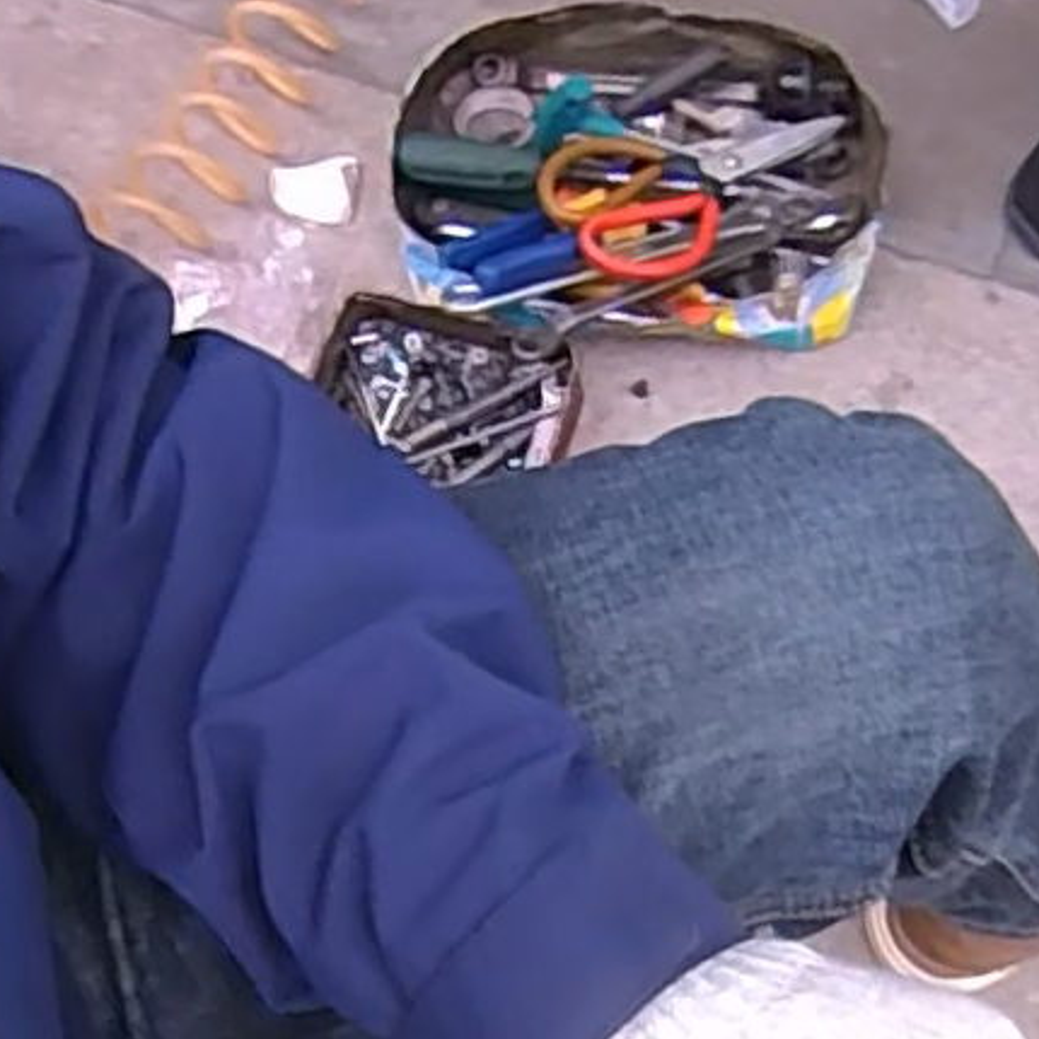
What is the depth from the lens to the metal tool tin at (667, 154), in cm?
93.4
